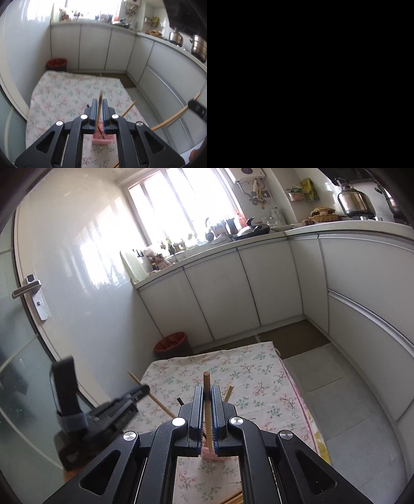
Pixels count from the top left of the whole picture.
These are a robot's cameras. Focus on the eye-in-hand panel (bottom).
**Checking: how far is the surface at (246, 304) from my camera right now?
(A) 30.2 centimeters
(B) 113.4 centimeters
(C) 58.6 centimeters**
(B) 113.4 centimeters

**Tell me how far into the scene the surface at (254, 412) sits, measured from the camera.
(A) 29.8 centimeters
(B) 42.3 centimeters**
(B) 42.3 centimeters

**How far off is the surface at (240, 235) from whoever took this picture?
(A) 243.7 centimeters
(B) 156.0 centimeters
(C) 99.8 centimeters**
(C) 99.8 centimeters

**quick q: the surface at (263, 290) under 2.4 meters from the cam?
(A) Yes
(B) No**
(A) Yes

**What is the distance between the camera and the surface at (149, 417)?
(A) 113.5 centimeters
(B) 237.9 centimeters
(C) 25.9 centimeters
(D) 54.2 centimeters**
(D) 54.2 centimeters

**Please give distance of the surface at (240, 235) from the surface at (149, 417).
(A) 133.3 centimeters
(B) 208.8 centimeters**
(A) 133.3 centimeters

